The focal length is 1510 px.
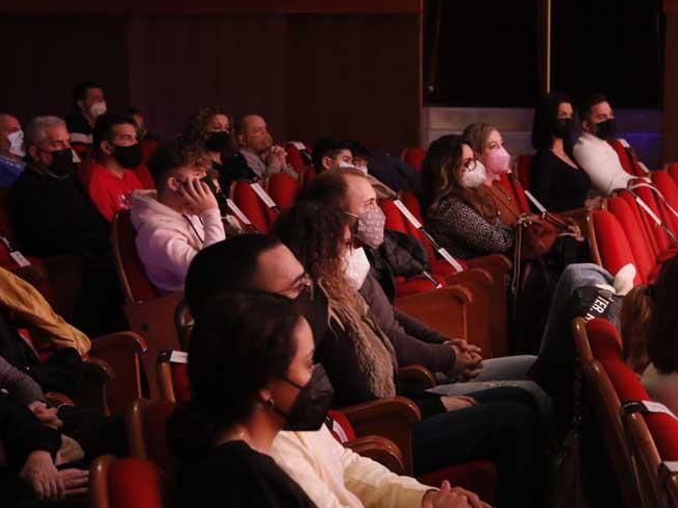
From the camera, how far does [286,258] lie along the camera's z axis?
9.31 feet

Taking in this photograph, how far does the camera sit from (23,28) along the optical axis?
38.0 feet

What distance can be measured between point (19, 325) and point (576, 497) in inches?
65.4

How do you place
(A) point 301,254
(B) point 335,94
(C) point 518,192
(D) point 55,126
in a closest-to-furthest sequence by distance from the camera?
(A) point 301,254
(D) point 55,126
(C) point 518,192
(B) point 335,94

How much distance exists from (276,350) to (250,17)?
30.0 feet

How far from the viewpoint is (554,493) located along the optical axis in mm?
3842

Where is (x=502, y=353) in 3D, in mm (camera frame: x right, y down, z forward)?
(607, 369, 5601)

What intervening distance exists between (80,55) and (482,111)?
10.1 ft

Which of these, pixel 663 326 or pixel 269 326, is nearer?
pixel 269 326

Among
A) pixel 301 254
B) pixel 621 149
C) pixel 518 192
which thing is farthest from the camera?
pixel 621 149

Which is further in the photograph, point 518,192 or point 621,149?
point 621,149

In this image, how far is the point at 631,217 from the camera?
18.8ft

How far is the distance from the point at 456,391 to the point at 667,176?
352 centimetres

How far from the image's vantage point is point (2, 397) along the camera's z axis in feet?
10.8

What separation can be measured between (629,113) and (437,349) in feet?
26.4

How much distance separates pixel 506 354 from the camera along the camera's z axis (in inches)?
223

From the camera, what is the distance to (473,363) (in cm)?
431

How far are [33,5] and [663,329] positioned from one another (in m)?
9.12

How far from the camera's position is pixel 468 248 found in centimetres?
596

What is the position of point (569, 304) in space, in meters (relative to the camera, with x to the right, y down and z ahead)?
(0.60, 0.13, 3.91)

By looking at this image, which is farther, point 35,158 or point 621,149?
point 621,149

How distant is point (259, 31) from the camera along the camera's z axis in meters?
11.1

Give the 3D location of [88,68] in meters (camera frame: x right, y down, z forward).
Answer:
(-1.89, -1.40, 11.50)
